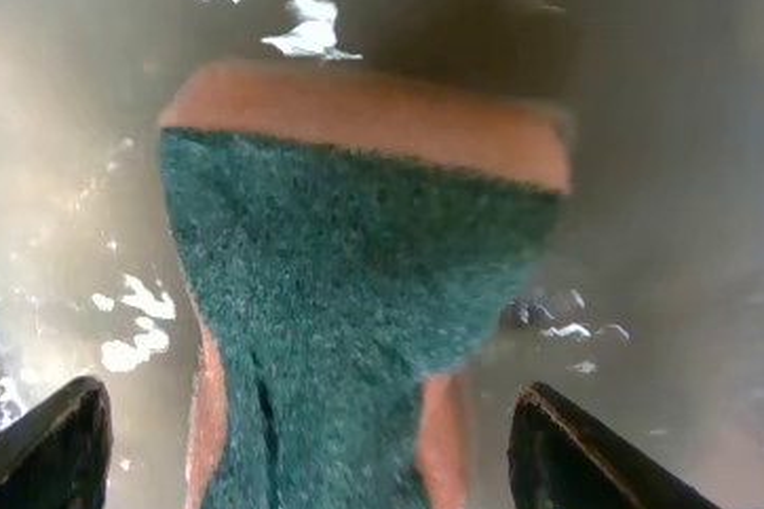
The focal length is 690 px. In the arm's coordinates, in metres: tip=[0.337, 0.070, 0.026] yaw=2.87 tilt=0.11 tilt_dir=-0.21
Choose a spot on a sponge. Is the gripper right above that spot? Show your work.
Sponge: at (366, 186)
Where the gripper would land: (309, 388)
Offset right in the image: about 0.007 m
Offset up in the image: about 0.031 m
Image right, in the arm's axes = (cos(yaw), sin(yaw)) = (cos(2.87), sin(2.87)) = (-0.963, 0.268)
Image up, in the arm's axes = (-sin(yaw), cos(yaw)) = (-0.268, -0.963)
Move = offset right * image right + offset up * image up = 0.007 * (-0.963, 0.268) + 0.031 * (-0.268, -0.963) = (-0.015, -0.028) m
New position = tip + move = (0.337, 0.070) + (-0.015, -0.028) = (0.322, 0.042) m
Length of the move = sqrt((-0.015)^2 + (-0.028)^2) = 0.032 m
Lined up (within 0.02 m)? 0.032 >= 0.02, so no
